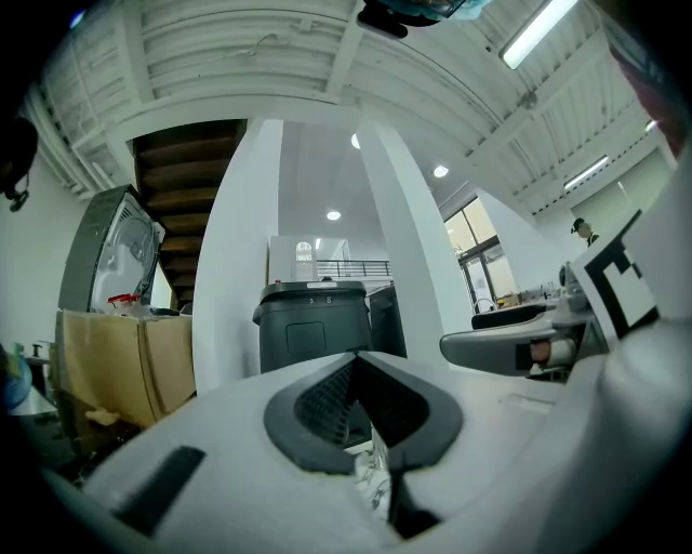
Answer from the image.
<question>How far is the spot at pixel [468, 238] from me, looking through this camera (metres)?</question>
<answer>4.897 m</answer>
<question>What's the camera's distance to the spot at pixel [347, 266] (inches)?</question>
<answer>222.5 in</answer>
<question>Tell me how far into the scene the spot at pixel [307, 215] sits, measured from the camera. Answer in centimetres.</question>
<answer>527.0 cm</answer>
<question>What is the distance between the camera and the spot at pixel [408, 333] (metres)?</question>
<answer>0.687 m</answer>
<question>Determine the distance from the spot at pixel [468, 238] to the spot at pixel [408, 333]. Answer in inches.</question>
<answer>230.6 in</answer>
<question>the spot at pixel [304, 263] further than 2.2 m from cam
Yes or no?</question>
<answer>no</answer>
